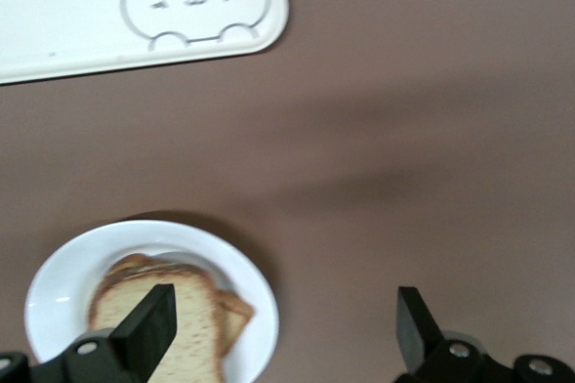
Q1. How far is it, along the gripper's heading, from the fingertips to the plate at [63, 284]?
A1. approx. 17 cm

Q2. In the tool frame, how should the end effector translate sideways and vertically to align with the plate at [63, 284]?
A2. 21 cm to the left / 7 cm down

